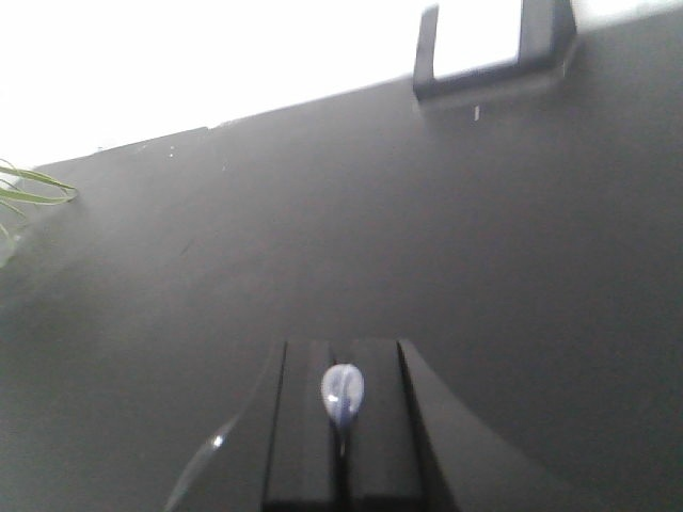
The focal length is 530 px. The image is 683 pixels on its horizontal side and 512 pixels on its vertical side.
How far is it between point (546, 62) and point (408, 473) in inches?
18.07

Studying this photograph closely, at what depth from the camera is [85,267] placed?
25.45 inches

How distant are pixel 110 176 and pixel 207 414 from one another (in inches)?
27.70

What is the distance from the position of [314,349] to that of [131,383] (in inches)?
13.85

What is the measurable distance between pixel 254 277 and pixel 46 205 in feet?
2.363

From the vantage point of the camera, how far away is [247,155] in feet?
2.279

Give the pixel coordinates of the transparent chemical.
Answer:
[344,393]

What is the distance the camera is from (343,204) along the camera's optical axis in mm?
476

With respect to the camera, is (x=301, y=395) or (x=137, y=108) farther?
(x=137, y=108)

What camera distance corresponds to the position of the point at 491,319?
297 mm

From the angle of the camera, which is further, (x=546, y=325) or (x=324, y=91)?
(x=324, y=91)

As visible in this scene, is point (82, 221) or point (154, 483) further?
point (82, 221)

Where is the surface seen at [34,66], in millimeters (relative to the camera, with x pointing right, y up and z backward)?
(-589, 334, -1012)

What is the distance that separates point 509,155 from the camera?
41.5cm

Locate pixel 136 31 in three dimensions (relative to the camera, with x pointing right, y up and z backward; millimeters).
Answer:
(-315, 321, -809)

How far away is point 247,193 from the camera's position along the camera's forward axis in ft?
1.960

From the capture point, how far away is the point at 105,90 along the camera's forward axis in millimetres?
952

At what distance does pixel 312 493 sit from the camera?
0.072 metres
